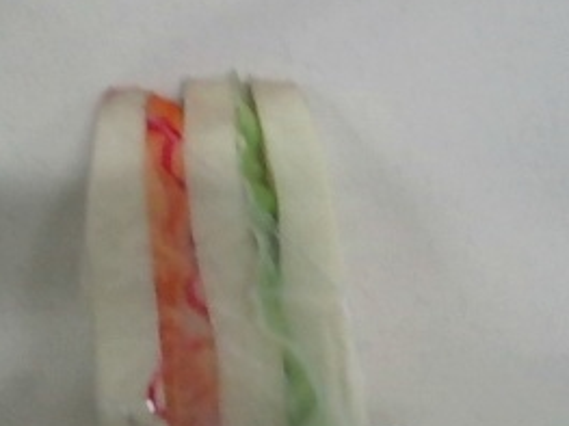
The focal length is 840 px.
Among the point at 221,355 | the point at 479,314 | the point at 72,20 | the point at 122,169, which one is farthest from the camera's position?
the point at 479,314

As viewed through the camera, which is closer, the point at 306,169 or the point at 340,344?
the point at 340,344

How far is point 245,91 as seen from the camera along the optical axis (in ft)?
0.640

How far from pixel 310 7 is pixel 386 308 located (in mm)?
77

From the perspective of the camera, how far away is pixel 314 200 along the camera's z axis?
167mm

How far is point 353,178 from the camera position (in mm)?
208

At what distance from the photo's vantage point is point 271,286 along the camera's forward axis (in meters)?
0.155

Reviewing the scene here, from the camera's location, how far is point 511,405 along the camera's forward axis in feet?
0.724

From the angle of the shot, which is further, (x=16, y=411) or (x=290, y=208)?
(x=16, y=411)

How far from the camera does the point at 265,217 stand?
16.2cm

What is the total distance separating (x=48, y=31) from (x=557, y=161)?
0.128 meters

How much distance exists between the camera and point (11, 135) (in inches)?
7.84

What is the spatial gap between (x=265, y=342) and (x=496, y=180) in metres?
0.090

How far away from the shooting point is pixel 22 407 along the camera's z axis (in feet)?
0.688

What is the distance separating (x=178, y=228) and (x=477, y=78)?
0.089m

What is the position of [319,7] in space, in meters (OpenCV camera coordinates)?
(0.008, -0.049, 0.201)

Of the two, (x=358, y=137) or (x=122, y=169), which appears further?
(x=358, y=137)

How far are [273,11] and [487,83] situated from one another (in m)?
0.055

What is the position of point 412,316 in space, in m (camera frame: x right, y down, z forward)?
(0.032, 0.026, 0.215)

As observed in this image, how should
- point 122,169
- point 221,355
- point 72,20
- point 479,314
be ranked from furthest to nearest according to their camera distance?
point 479,314, point 72,20, point 122,169, point 221,355

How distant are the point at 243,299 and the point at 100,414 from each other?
0.104 ft

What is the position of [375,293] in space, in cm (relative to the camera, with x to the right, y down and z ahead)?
(2.3, 2.0, 21.3)

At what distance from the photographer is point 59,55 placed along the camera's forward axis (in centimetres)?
19.7
